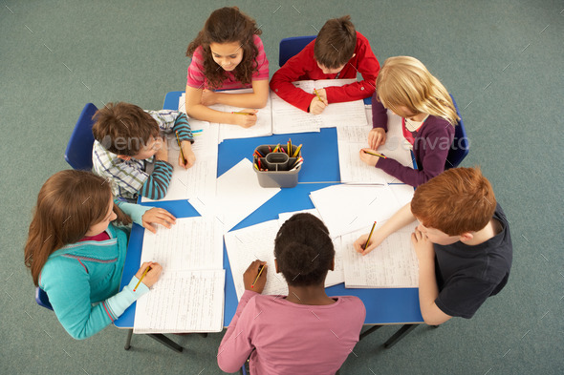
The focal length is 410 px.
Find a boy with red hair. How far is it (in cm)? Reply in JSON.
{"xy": [454, 242], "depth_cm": 136.0}
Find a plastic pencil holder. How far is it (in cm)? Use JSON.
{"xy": [276, 167], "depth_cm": 147.0}
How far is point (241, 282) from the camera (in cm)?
139.9
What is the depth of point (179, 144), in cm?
167.8
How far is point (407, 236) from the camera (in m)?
1.473
